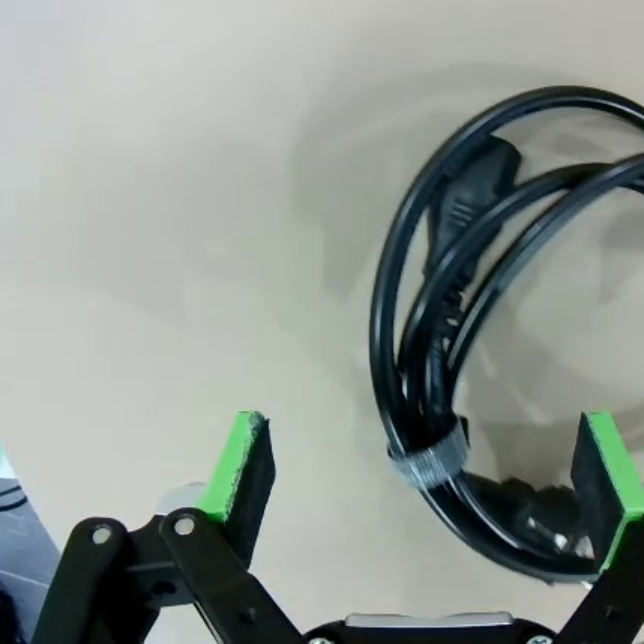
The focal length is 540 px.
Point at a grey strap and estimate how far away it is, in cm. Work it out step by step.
Location: (431, 467)
Edge pixels: (400, 474), (467, 443)
Apparent size = sqrt((467 - 400)^2 + (474 - 443)^2) = 74 px
Physical size ≈ 2.0 cm
Depth = focal length * physical size / apparent size = 540 * 2.0 / 74 = 14.6 cm
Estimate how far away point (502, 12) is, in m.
0.151
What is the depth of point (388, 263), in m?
0.139
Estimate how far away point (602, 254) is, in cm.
17.4
